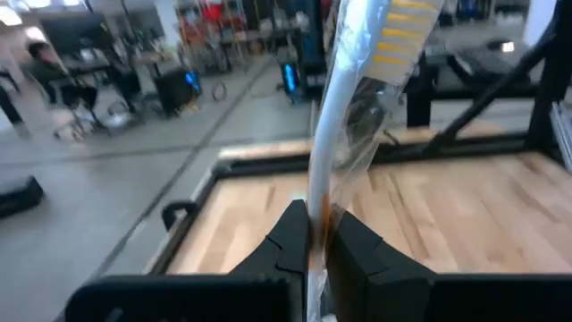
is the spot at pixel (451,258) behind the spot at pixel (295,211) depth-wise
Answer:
Yes
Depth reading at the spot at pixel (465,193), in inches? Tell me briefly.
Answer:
From the viewpoint of this photo, the spot at pixel (465,193) is 21.5 inches away.
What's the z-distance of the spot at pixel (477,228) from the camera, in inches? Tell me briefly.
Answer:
Along the camera's viewing axis, the spot at pixel (477,228) is 18.4 inches out.
